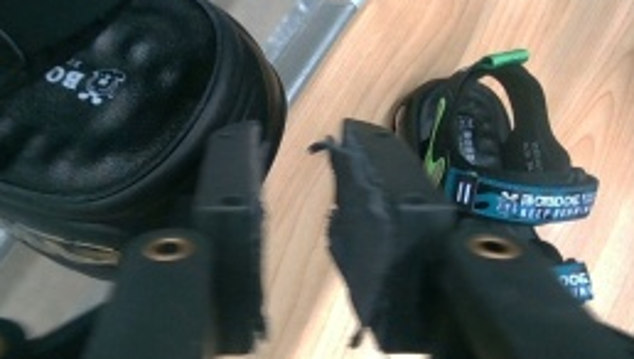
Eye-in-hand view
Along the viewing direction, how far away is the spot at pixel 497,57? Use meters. 0.275m.
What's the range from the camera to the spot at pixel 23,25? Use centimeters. 10.6cm.
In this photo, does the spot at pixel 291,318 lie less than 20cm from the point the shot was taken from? No.
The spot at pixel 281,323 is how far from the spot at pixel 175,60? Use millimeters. 225mm.
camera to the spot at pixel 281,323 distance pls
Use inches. 12.5in.
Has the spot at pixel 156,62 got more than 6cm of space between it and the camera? Yes.
